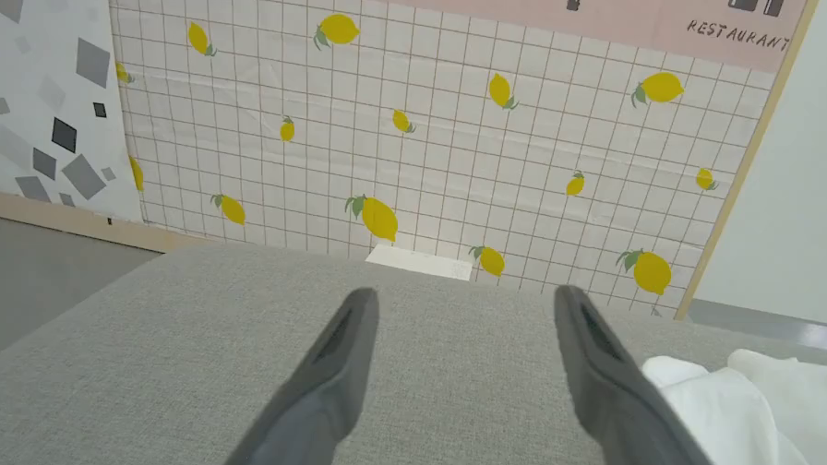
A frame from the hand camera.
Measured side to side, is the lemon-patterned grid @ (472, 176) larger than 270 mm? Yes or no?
yes
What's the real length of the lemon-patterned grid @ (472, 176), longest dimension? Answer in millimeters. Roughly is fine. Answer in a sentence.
It's 1261 mm long.
